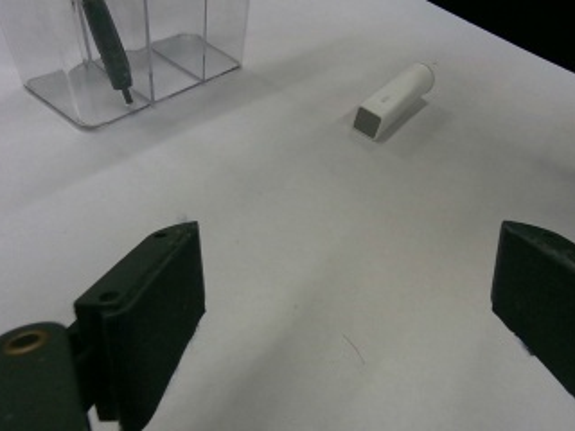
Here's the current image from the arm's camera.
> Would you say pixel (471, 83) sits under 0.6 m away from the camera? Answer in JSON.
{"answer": true}
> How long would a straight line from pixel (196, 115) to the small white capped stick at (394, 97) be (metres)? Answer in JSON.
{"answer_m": 0.131}
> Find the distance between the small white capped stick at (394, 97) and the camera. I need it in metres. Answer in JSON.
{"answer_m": 0.260}
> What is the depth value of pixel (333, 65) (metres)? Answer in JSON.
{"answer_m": 0.320}
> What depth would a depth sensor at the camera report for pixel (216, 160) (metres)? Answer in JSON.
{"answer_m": 0.219}
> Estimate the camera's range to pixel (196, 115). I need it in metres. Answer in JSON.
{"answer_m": 0.242}
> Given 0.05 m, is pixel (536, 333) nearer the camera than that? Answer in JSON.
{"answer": false}
